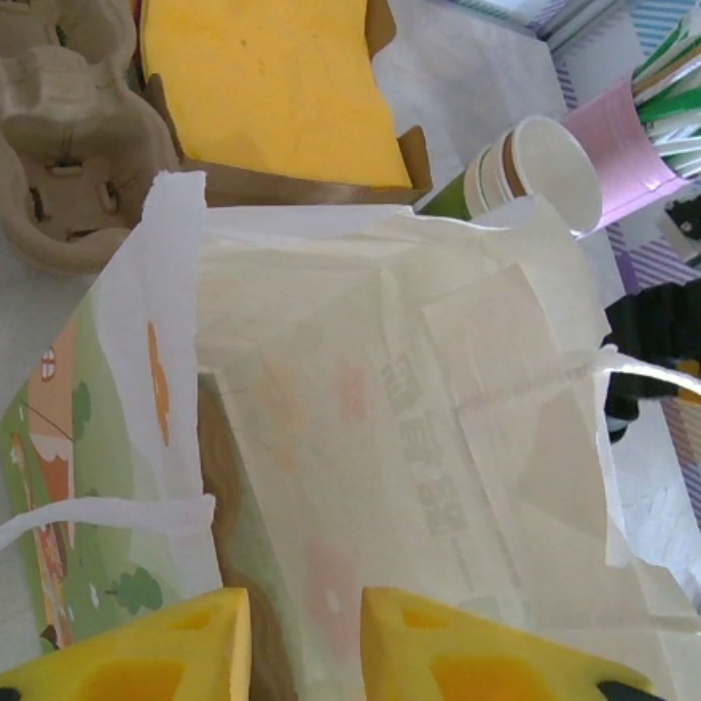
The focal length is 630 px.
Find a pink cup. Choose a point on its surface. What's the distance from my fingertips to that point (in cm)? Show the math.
Where the fingertips would meet: at (305, 621), depth ≈ 9.3 cm
Pink cup: at (636, 179), depth ≈ 49.7 cm
Forward = object depth - fingertip depth = 49.7 - 9.3 = 40.4 cm
Right of the fingertips ≈ 26.9 cm
Down from the fingertips ≈ -20.0 cm
Straight-line distance = sqrt(forward^2 + right^2 + down^2) = sqrt(40.4^2 + 26.9^2 + (-20.0)^2) = 52.5 cm
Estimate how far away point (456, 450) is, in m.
0.225
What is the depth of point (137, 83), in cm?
40.3
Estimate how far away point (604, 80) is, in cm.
76.2
